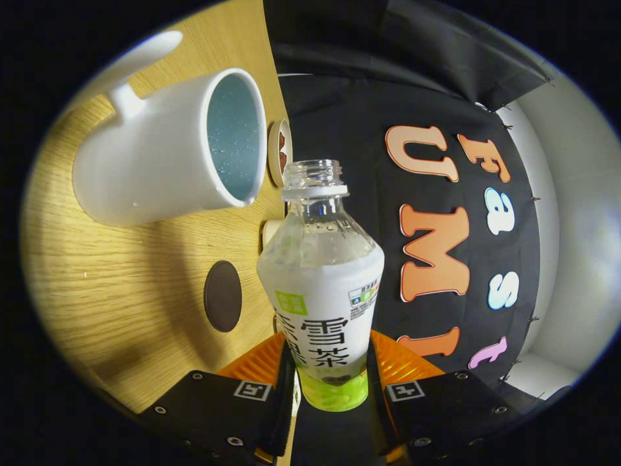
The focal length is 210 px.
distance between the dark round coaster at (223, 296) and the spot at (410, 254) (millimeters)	578
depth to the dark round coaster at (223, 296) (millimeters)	219
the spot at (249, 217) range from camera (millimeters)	326
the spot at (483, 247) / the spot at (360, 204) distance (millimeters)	532
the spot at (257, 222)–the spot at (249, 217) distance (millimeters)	35
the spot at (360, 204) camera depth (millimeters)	656
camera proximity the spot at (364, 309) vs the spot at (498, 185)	spot at (364, 309)
